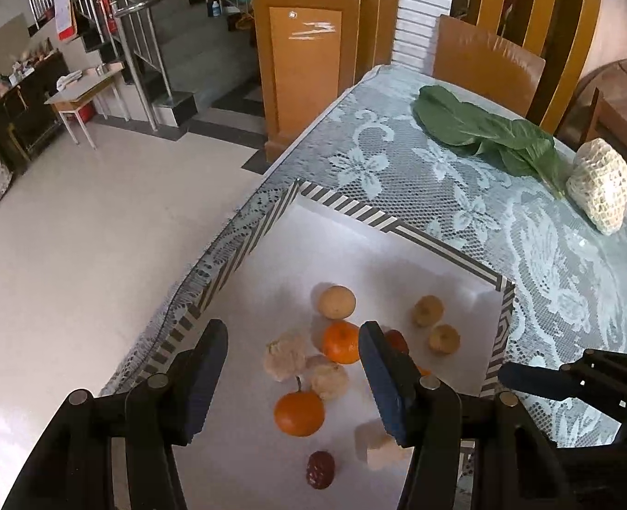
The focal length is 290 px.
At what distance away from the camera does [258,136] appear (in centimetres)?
157.8

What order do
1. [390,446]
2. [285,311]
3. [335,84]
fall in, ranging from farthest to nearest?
[335,84] > [285,311] > [390,446]

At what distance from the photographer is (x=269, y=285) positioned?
0.22 meters

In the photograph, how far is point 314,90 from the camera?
1.01 m

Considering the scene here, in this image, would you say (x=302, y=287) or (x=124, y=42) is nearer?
(x=302, y=287)

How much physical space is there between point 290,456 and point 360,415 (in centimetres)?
5.8

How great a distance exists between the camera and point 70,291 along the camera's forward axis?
1.00 metres

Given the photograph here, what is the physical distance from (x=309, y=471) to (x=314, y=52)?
1147 millimetres

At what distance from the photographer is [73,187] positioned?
54.79 inches

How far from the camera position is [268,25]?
819mm

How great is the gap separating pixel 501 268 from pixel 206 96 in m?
2.17

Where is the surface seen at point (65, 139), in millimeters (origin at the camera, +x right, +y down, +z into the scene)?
(-2318, -1135, 1763)

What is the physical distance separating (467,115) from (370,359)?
49.3 cm

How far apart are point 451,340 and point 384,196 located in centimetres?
17.0

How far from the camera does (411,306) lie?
22.6cm

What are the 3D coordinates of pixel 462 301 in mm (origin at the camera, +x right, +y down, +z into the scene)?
(135, 40, 229)

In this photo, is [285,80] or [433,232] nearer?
[433,232]

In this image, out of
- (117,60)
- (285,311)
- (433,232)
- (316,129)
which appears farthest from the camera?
(117,60)

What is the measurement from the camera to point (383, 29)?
75.2 centimetres

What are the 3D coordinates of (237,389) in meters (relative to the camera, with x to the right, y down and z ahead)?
(-0.053, 0.096, 0.182)

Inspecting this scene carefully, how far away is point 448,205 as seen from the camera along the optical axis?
304 mm

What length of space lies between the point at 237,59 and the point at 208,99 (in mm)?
542

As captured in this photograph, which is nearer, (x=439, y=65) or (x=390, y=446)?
(x=390, y=446)
